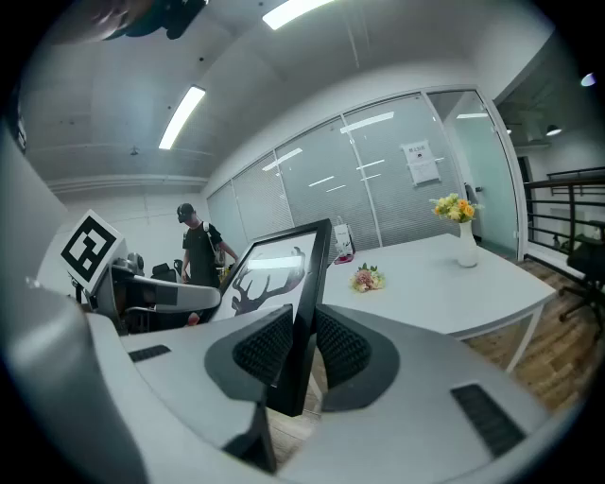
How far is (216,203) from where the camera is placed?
287.6 centimetres

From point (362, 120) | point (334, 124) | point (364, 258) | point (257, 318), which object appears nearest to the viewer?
point (257, 318)

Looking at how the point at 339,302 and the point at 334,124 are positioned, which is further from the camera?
the point at 334,124

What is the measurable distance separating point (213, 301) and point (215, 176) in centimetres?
354.1

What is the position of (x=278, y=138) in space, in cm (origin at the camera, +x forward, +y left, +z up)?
(190.3, 40.8, 152.3)

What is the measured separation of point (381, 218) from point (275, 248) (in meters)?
1.636

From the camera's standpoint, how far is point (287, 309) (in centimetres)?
9.6

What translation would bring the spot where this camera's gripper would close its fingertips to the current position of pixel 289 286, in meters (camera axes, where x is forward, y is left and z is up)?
(0.023, 0.007, 0.007)

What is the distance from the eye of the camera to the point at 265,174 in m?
2.130

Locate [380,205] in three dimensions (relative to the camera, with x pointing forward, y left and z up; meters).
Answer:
(1.494, -0.858, 0.370)

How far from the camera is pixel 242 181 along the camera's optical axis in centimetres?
237.8

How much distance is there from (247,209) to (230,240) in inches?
34.77

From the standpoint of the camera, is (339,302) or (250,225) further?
(250,225)

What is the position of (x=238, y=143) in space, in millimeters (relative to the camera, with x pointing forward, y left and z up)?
(2257, 1251, 1790)

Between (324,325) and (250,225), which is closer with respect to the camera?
(324,325)

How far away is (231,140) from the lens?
231.9 centimetres

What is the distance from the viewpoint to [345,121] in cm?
145.6

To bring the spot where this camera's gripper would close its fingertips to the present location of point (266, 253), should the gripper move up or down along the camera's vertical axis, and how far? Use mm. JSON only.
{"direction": "up", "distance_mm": 33}

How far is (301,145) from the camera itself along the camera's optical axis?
1.788m

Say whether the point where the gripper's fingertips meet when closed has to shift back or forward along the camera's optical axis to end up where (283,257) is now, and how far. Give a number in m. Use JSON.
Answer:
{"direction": "forward", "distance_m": 0.050}

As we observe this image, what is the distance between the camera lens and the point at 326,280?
849 mm

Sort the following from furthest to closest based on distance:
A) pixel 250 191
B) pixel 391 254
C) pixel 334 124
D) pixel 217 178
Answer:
pixel 217 178 → pixel 250 191 → pixel 334 124 → pixel 391 254

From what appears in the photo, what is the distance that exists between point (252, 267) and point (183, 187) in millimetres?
4054

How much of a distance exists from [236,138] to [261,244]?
307.0 centimetres

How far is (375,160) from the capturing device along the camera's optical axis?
141.6 cm

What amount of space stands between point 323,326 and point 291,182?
6.795ft

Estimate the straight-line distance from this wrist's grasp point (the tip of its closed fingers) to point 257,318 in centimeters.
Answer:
3.6
